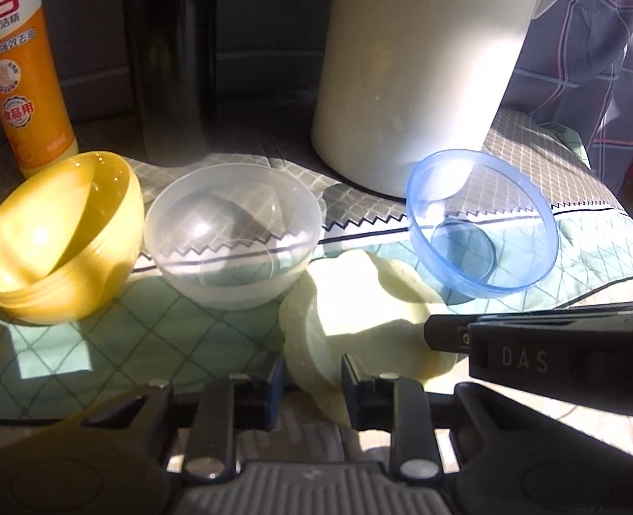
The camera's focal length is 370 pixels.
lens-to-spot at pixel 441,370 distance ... 16.8cm
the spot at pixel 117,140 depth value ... 27.8cm
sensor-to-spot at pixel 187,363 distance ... 16.6cm
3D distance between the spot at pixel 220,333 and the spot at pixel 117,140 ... 21.5cm
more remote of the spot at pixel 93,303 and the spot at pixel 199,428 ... the spot at pixel 93,303
